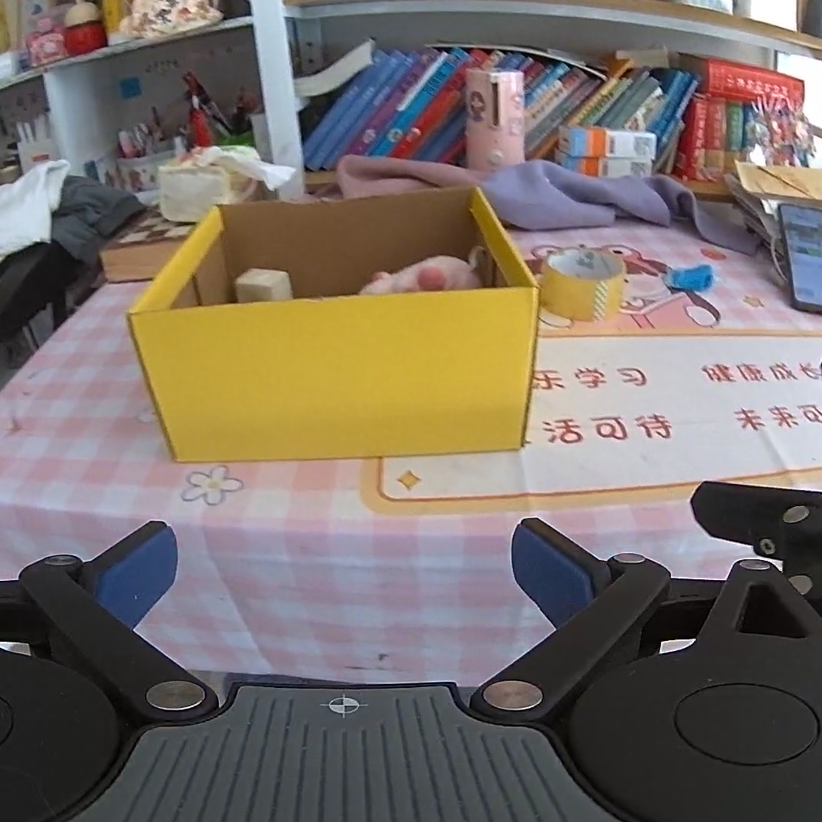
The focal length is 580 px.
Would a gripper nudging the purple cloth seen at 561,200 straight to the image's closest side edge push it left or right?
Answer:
right
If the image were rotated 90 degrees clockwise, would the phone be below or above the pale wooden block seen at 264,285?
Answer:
below
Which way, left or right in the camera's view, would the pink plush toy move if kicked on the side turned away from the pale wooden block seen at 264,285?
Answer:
left
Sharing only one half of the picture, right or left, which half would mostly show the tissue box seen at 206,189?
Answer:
left
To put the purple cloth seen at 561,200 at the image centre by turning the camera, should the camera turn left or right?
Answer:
right
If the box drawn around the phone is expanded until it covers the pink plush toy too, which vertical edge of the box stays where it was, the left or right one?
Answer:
right
